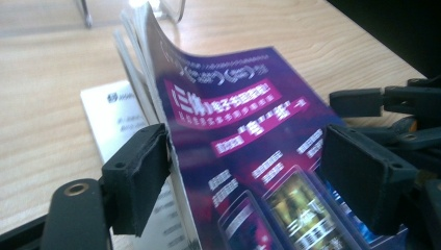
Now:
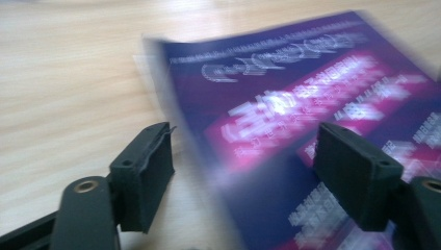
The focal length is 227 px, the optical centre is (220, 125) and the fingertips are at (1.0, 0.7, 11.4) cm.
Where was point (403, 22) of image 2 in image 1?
[302, 57]
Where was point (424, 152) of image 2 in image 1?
[304, 160]
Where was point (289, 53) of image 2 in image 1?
[212, 78]
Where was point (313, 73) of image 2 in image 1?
[228, 95]
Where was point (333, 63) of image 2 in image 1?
[247, 89]
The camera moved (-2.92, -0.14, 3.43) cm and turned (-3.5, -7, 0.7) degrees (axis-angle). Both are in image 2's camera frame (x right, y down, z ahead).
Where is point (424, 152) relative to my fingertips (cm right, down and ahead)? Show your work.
Same point in image 1: (304, 160)
Lens distortion: small
With the camera's turn undone = (304, 160) rotated by (3.5, 7, -0.7) degrees = (337, 146)
Disparity in x = 337 - 424 = -87 px
Pixels from centre = 337 - 220 = 117 px
Depth = (focal length × move right - pixels from centre × move ahead) / disparity = (227 × (-2.92) - 117 × 3.43) / (-87) = (-662.84 - 401.31) / (-87) = -1064.15 / (-87) = 12.2 cm
Right of the camera = (x - centre x) × depth / focal length = (424 - 220) × 12.2 / 227 = 11.0 cm
Down from the camera = (y - centre y) × depth / focal length = (152 - 125) × 12.2 / 227 = 1.5 cm
Offset = (right, down, depth) - fingertips = (11.0, 1.5, 12.2) - (1.0, 0.7, 11.4) = (10.0, 0.8, 0.8) cm
Between the fingers? no
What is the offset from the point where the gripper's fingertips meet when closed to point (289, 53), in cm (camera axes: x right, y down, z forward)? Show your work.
Same point in image 1: (212, 78)
Lens distortion: small
With the camera's turn undone = (212, 78) rotated by (3.5, 7, -0.7) degrees = (239, 63)
Disparity in x = 239 - 289 = -50 px
Pixels from centre = 239 - 220 = 19 px
Depth = (focal length × move right - pixels from centre × move ahead) / disparity = (227 × (-2.92) - 19 × 3.43) / (-50) = (-662.84 - 65.17) / (-50) = -728.01 / (-50) = 14.6 cm
Right of the camera = (x - centre x) × depth / focal length = (289 - 220) × 14.6 / 227 = 4.4 cm
Down from the camera = (y - centre y) × depth / focal length = (53 - 125) × 14.6 / 227 = -4.6 cm
Offset = (right, down, depth) - fingertips = (4.4, -4.6, 14.6) - (1.0, 0.7, 11.4) = (3.4, -5.3, 3.2) cm
Between the fingers? no
